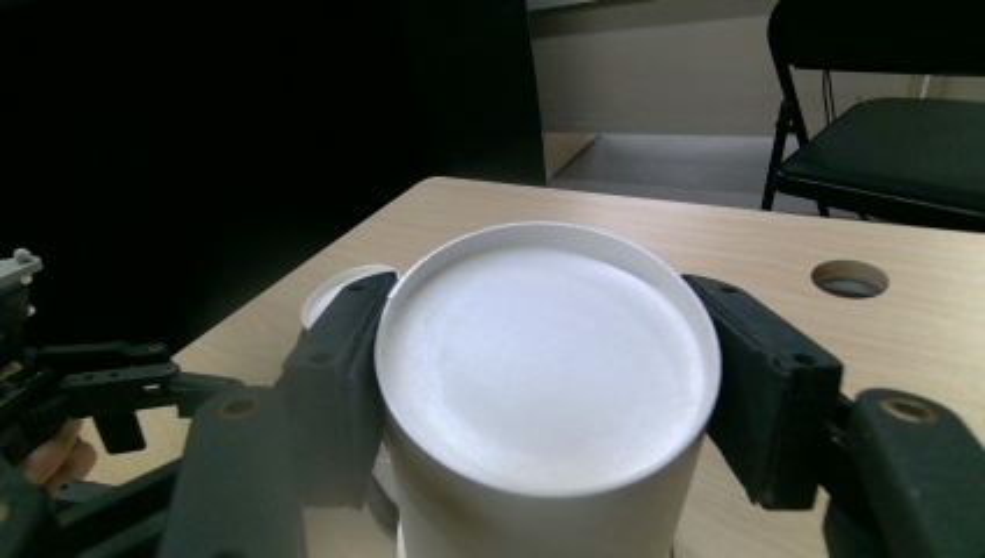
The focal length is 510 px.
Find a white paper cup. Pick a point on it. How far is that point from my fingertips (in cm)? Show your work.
Where the fingertips would meet: pixel (531, 308), depth ≈ 11.2 cm
White paper cup: pixel (549, 363), depth ≈ 8.0 cm
Ahead = object depth - fingertip depth = 8.0 - 11.2 = -3.2 cm
Right of the fingertips ≈ 0.0 cm
Down from the fingertips ≈ 0.7 cm
Straight-line distance = sqrt(ahead^2 + right^2 + down^2) = sqrt((-3.2)^2 + 0.0^2 + 0.7^2) = 3.3 cm
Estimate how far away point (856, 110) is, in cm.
108.1
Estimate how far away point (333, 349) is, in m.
0.072
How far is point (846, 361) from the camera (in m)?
0.328
